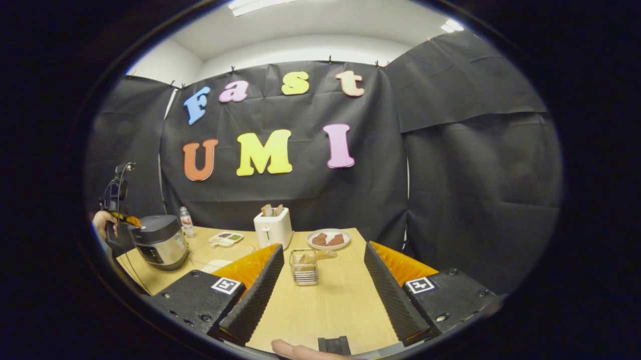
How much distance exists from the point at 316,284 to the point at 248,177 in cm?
80.7

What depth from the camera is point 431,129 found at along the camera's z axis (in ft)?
2.279

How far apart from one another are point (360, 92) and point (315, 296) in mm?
1290

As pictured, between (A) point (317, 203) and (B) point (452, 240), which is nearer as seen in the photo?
(B) point (452, 240)

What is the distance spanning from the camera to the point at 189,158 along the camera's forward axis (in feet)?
2.845

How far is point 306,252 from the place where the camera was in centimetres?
47.6

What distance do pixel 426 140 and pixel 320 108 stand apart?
69.9 centimetres

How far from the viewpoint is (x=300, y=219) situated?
0.979 m

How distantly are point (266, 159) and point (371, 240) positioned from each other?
90.3cm

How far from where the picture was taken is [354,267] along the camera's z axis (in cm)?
47.5

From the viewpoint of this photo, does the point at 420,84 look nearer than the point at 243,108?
Yes

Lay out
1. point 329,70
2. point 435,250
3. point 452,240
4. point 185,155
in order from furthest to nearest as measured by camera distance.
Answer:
point 329,70 → point 185,155 → point 435,250 → point 452,240

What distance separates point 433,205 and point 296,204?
2.671 feet

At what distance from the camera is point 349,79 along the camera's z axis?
0.976 metres

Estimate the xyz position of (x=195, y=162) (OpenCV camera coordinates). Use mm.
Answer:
(-891, -167, 878)

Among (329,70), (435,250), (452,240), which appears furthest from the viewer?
(329,70)

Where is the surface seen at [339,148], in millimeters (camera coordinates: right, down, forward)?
(106, -238, 974)

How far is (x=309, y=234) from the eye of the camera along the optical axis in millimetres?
745

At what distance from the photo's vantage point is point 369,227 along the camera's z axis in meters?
0.992

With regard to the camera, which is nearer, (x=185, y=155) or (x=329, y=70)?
(x=185, y=155)

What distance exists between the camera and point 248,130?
942mm

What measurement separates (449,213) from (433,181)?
22.6 cm

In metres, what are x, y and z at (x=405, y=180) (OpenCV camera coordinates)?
(0.545, -0.021, 0.967)
